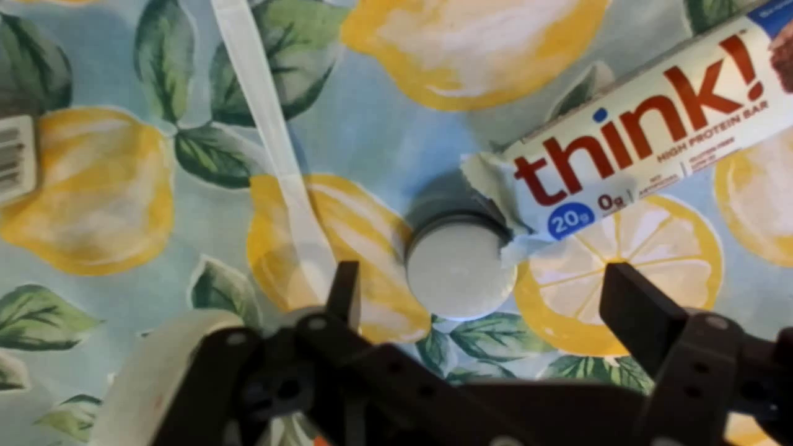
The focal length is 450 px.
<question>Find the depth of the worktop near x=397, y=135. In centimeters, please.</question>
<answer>16.5 cm</answer>
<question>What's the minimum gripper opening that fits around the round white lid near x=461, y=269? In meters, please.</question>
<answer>0.037 m</answer>
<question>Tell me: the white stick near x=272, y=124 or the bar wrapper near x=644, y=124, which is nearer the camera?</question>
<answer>The bar wrapper</answer>
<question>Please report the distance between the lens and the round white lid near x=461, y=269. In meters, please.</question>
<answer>0.176 m</answer>
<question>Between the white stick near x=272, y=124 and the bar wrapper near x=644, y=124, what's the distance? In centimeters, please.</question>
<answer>12.4 cm</answer>
